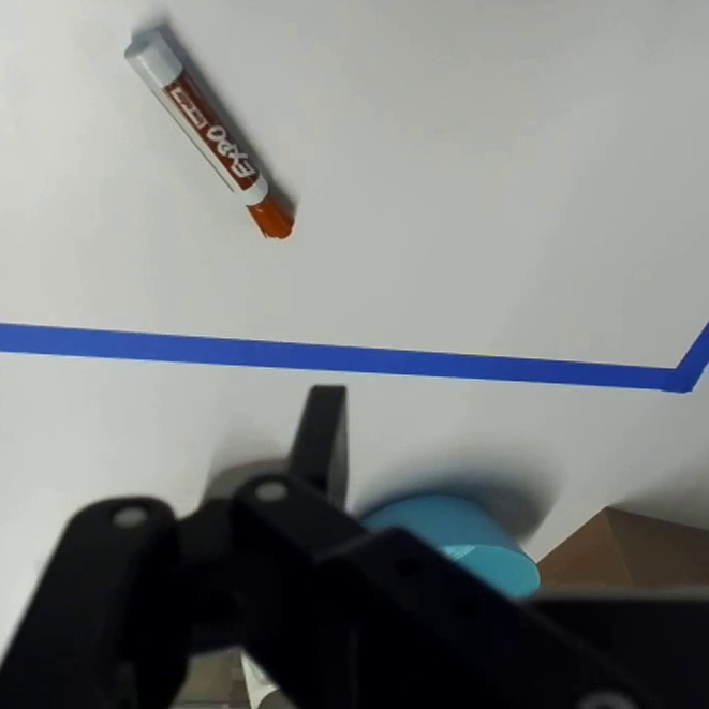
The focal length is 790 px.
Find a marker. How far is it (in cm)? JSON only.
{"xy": [149, 56], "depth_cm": 34.7}
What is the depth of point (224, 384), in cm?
52.0
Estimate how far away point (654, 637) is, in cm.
8.9
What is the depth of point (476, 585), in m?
0.09
